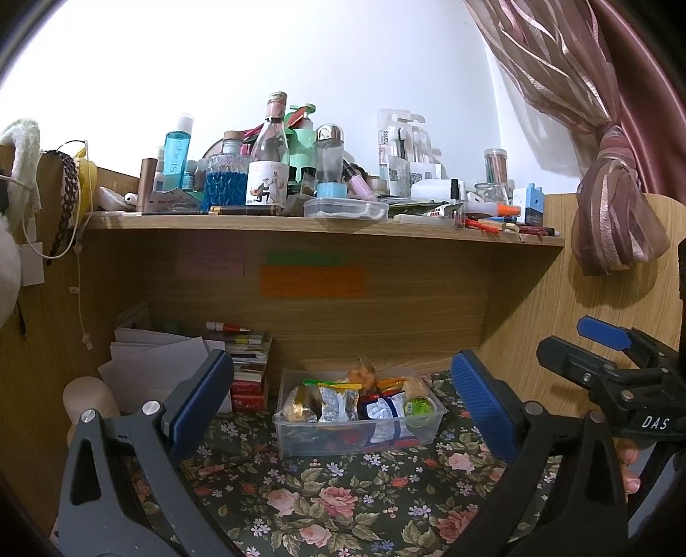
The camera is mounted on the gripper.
Depth estimate for the blue-and-white pouch at (382, 407), please. Report lengths in meters. ~0.375 metres
Looking at this photo, what's the depth of the point at (339, 401)? Report lengths in meters. ~0.344 metres
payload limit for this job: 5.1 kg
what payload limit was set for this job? 5.1 kg
What's the additional depth of the point at (362, 377) compared with the spot at pixel (242, 436)? Report lengths in meters. ~0.083 metres
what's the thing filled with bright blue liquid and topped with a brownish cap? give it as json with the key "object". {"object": "glass bottle"}
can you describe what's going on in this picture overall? it's a wooden desk nook with a cluttered shelf of bottles and toiletries up top and a dark flowered cloth covering the surface below. a clear plastic bin of packaged items sits on the cloth, with papers and books off to the left. black gripper jaws with blue pads reach in from the bottom, and another gripper shows at the right.
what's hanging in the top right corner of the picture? it's a gathered, striped pinkish-purple curtain.
